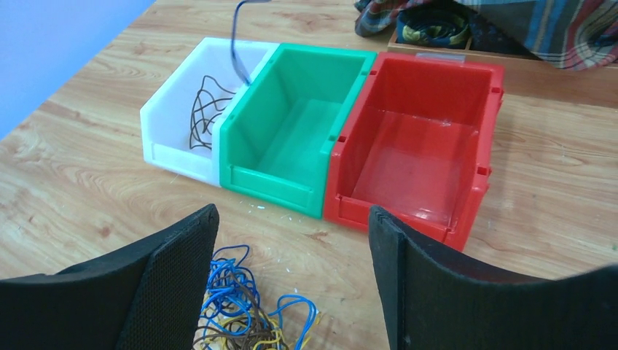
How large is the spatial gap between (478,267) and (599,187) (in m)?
0.31

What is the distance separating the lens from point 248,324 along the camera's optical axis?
0.25 m

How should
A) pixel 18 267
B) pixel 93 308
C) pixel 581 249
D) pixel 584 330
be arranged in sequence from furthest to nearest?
pixel 18 267
pixel 581 249
pixel 93 308
pixel 584 330

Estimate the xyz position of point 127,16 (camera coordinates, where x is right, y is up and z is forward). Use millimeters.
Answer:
(-404, 355, 702)

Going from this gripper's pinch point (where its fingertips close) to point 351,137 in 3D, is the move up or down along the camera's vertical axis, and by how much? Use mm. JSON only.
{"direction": "up", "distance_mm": 52}

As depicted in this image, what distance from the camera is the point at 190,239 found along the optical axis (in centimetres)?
11.3

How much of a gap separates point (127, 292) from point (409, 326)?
7.6 centimetres

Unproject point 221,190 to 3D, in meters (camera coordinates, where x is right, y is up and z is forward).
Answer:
(-0.101, -0.021, 0.375)

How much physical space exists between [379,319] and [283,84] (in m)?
0.28

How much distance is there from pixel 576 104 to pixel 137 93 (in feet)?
2.01

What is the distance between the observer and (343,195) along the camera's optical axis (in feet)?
0.99

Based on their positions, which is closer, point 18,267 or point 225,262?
point 225,262

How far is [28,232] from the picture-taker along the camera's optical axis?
0.40 metres

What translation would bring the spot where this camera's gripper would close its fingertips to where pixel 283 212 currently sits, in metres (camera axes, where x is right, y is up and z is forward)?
(-0.019, -0.023, 0.192)

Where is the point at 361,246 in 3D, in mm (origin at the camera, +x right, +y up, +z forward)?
(53, -71, 301)

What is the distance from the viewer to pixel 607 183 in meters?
0.28

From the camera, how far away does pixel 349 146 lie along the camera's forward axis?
282 mm

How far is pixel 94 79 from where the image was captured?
0.58 meters

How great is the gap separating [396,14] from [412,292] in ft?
1.29

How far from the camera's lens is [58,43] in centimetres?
60.6

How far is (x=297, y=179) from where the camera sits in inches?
14.05

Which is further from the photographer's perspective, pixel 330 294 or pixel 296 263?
pixel 296 263

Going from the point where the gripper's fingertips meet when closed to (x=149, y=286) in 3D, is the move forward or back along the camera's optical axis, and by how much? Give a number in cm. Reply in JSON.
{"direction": "back", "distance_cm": 6.6}

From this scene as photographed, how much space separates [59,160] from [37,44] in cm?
27.5

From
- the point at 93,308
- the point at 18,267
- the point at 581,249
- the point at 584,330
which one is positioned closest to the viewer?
the point at 584,330

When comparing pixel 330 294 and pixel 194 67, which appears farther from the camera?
pixel 194 67

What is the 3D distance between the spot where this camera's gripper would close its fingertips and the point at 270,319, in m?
0.15
